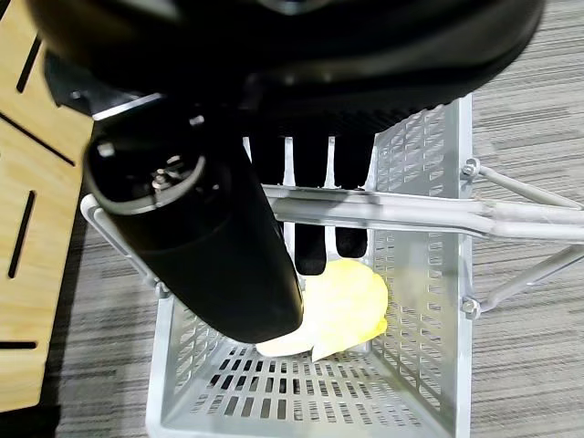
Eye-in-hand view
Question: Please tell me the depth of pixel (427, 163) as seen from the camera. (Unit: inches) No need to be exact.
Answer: roughly 10 inches

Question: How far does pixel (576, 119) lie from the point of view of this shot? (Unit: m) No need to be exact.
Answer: roughly 0.72 metres

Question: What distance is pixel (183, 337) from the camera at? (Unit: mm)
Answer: roughly 260 millimetres

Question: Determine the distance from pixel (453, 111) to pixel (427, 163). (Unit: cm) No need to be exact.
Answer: roughly 5 centimetres

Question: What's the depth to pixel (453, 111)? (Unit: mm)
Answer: roughly 234 millimetres

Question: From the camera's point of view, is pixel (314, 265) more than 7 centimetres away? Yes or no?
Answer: yes

